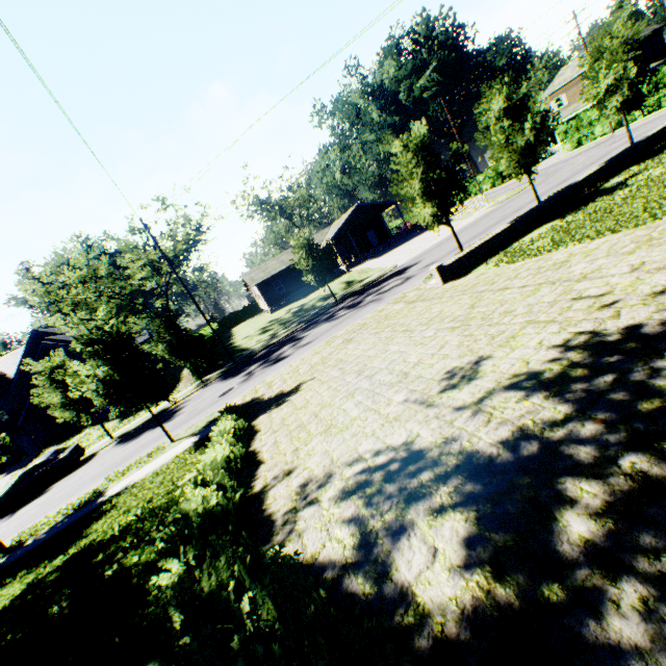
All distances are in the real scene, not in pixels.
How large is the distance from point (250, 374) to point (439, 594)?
1776 cm

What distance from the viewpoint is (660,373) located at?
3389mm

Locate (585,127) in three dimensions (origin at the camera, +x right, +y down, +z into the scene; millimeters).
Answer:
(28134, -22913, 37125)

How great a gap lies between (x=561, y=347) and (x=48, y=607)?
8.94m

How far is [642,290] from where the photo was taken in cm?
484

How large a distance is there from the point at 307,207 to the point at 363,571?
7143 cm

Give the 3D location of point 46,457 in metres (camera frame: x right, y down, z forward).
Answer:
(-17.84, 7.74, 20.72)

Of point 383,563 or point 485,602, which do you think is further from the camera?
point 383,563

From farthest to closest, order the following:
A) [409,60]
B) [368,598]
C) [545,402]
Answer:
[409,60]
[545,402]
[368,598]

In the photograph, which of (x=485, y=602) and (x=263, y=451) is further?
(x=263, y=451)

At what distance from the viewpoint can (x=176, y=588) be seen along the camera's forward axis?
3.19 metres

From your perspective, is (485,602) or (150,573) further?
(150,573)

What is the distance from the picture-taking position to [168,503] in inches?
284

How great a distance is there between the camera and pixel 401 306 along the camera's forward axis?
50.4 ft

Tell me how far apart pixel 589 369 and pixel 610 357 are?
29cm

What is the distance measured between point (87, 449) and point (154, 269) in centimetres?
1530

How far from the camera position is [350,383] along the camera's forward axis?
8.73 m

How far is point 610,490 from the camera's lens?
8.62 feet

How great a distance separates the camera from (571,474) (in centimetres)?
291

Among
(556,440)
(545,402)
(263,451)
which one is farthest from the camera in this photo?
(263,451)

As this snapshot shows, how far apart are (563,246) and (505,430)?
8.57 meters

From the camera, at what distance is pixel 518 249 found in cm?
1352

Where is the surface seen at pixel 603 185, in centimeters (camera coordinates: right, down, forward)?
(1332, -726, 1642)
